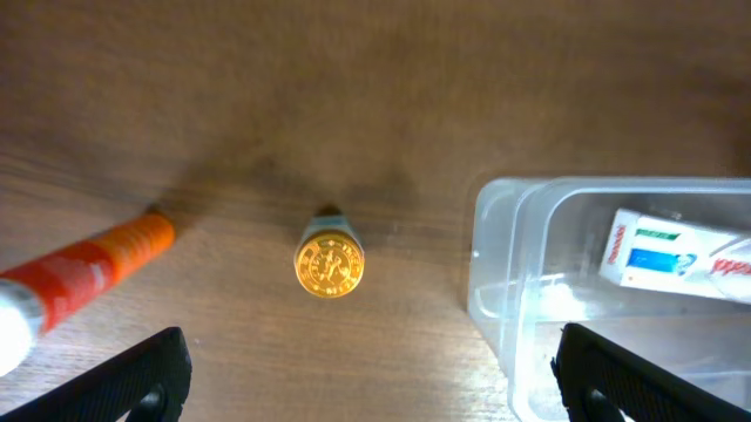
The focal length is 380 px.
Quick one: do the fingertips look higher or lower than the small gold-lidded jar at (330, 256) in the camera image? In the camera image, the fingertips appear lower than the small gold-lidded jar at (330, 256).
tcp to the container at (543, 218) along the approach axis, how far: 8.2 centimeters more.
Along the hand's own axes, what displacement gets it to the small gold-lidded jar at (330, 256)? The gripper should go 2.6 centimeters to the left, 4.7 centimeters down and 11.4 centimeters forward.
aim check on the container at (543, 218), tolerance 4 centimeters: no
